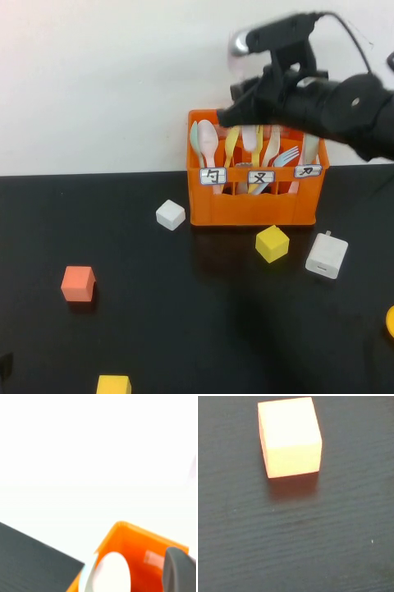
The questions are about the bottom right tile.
> Between the spot at pixel [370, 588] and the spot at pixel [343, 463], how far is it? I need it in centimetres.
9.7
> please estimate depth for the spot at pixel [370, 588]
I need it in centimetres.
34.6
> How far is the spot at pixel [314, 525] from where the picture was taken? I need it in centimetres.
36.9
> Straight-line distance, the spot at pixel [272, 534] to the spot at pixel [357, 514]? I need it in centimetres.
6.0
> How far away from the viewer does the spot at pixel [254, 559] sit? I need it in centimetres.
35.5
> Tell me how far into the scene the spot at pixel [357, 514] sits, measured from the camera. I need it in centimetres.
37.5
